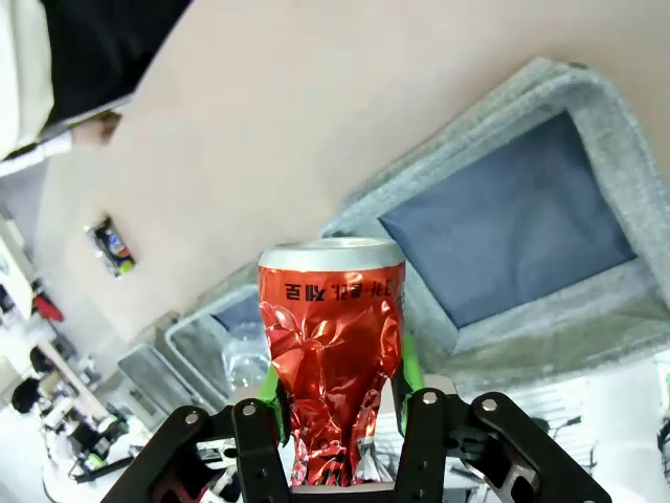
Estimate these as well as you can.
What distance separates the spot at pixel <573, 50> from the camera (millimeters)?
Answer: 223 millimeters
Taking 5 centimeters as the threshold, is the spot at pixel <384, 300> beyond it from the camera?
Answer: yes
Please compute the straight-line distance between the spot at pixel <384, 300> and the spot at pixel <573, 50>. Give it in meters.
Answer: 0.27 meters
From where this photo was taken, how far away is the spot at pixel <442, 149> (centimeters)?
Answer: 25 centimeters
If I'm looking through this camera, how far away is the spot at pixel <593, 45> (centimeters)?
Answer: 21 centimeters
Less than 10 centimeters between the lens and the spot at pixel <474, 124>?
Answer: no
